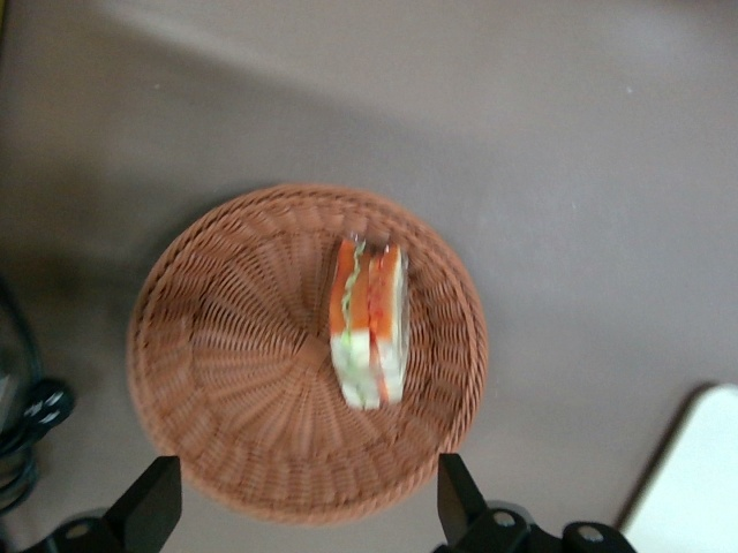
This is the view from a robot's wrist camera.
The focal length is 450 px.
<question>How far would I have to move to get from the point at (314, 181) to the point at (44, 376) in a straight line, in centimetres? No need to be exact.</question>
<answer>29 cm</answer>
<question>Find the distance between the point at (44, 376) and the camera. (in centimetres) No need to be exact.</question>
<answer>Somewhere near 39 cm.</answer>
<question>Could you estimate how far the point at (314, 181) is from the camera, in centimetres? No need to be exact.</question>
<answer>Somewhere near 39 cm.</answer>
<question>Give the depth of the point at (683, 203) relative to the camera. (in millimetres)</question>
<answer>Close to 424 mm.</answer>
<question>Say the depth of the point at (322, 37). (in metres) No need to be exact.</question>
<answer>It's about 0.37 m away.</answer>
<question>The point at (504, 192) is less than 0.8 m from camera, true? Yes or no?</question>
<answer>Yes.</answer>
